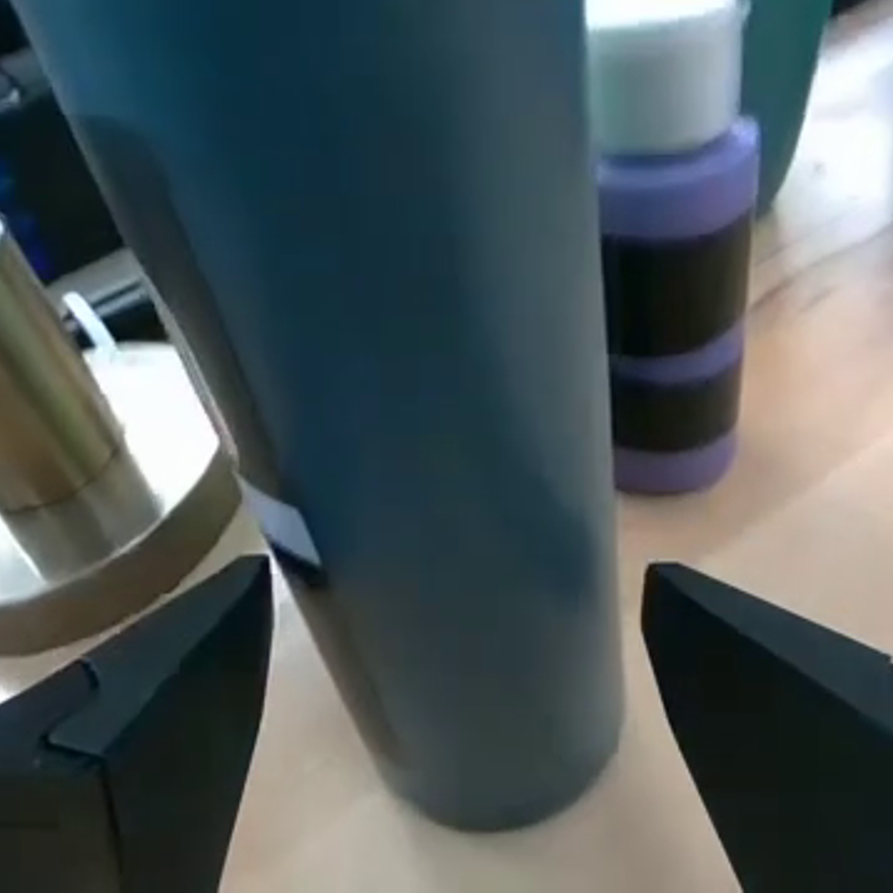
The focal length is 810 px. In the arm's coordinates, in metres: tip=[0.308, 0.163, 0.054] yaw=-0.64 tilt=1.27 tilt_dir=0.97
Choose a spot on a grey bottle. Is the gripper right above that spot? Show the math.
Grey bottle: at (355, 370)
Spot straight below the gripper: (487, 793)
Error right in the image ≈ -0.007 m
Error up in the image ≈ -0.009 m (measured in the arm's xy plane; from this camera angle, the point appears above the landing spot)
Image right, in the arm's axes = (cos(yaw), sin(yaw)) = (cos(-0.64), sin(-0.64)) = (0.802, -0.597)
Image up, in the arm's axes = (-sin(yaw), cos(yaw)) = (0.597, 0.802)
Move = error right * image right + error up * image up = -0.007 * (0.802, -0.597) + (-0.009) * (0.597, 0.802) = (-0.011, -0.003) m
New position = tip + move = (0.308, 0.163) + (-0.011, -0.003) = (0.297, 0.160) m
Distance to move = sqrt((-0.011)^2 + (-0.003)^2) = 0.011 m
Lined up (within 0.02 m)? 0.011 < 0.02, so yes
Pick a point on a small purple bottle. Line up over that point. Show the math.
Small purple bottle: at (672, 295)
Spot straight below the gripper: (487, 793)
Error right in the image ≈ 0.044 m
Error up in the image ≈ 0.059 m
Image right, in the arm's axes = (cos(yaw), sin(yaw)) = (cos(-0.64), sin(-0.64)) = (0.802, -0.597)
Image up, in the arm's axes = (-sin(yaw), cos(yaw)) = (0.597, 0.802)
Move = error right * image right + error up * image up = 0.044 * (0.802, -0.597) + 0.059 * (0.597, 0.802) = (0.071, 0.021) m
New position = tip + move = (0.308, 0.163) + (0.071, 0.021) = (0.379, 0.184) m
Distance to move = sqrt(0.071^2 + 0.021^2) = 0.074 m
Lined up before the move (within 0.02 m)? 0.074 >= 0.02, so no
